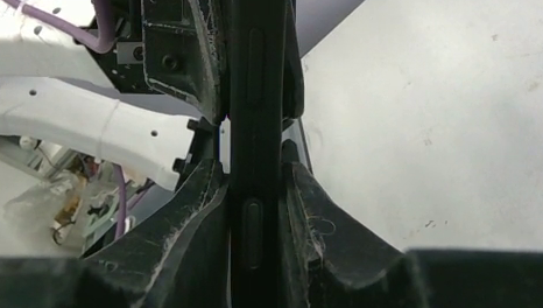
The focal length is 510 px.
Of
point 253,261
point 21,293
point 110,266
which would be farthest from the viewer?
point 253,261

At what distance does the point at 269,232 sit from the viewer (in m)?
0.123

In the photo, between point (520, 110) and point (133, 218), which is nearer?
point (520, 110)

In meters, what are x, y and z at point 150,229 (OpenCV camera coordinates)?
(-0.022, 0.013, 0.092)

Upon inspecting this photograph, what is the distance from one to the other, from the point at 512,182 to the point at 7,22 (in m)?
0.404

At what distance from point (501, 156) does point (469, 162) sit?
0.097 feet

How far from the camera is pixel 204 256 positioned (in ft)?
0.285

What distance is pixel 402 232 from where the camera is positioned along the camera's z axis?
0.459 metres

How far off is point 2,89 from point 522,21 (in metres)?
0.489

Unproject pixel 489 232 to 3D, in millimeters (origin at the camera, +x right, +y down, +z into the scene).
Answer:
(167, 60, 396)

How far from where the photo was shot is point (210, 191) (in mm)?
114

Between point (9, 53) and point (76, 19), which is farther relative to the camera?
point (9, 53)

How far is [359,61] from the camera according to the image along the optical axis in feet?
2.074

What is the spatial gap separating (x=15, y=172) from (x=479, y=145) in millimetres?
2892

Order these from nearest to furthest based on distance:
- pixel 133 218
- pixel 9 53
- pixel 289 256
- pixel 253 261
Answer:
1. pixel 289 256
2. pixel 253 261
3. pixel 9 53
4. pixel 133 218

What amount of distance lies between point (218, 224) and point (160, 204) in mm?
766

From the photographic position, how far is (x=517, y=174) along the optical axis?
0.399 metres

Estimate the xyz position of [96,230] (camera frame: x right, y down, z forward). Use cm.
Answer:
(-34.8, 15.0, 101.1)

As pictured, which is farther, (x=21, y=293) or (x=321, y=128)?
(x=321, y=128)

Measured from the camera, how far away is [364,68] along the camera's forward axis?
0.616m

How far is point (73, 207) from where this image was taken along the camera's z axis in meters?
2.806

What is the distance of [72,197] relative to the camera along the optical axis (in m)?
2.884

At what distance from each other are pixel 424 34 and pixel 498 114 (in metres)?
0.162
